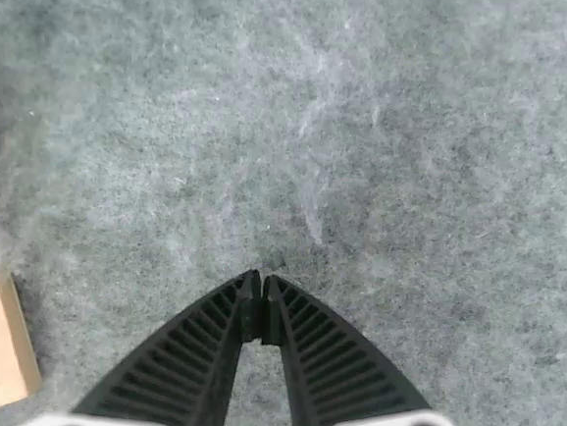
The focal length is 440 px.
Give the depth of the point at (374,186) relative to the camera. Roughly 0.152 m.
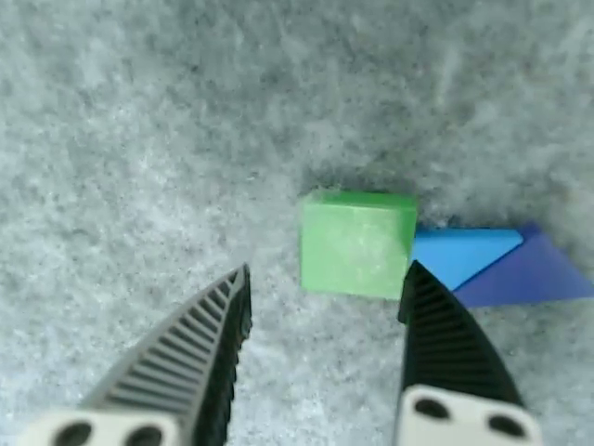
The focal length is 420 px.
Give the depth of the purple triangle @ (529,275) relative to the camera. Roughly 0.139 m.
